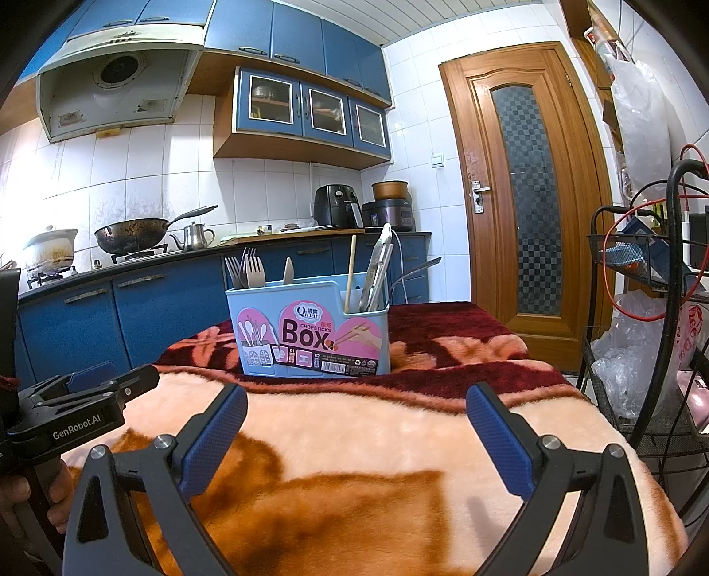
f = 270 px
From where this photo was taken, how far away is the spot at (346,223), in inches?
54.7in
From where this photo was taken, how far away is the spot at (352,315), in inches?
11.0in
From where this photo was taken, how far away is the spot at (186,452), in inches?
2.4in
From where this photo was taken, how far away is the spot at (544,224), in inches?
42.9in
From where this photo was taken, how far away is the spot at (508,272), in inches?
49.9in
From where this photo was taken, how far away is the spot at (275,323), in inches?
11.6in
